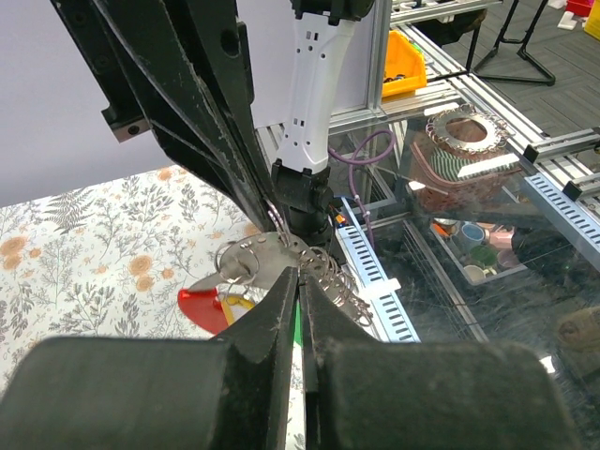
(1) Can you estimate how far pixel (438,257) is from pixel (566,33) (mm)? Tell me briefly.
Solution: ~3330 millimeters
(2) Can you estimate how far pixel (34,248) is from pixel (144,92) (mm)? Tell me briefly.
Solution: ~658 millimeters
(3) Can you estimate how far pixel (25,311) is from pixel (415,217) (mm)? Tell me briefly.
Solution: ~666 millimeters
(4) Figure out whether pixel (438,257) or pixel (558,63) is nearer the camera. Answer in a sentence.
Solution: I'd say pixel (438,257).
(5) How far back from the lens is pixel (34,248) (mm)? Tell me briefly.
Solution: Somewhere near 658 millimeters.
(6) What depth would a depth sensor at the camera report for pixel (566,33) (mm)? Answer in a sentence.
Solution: It's 2842 millimeters away.
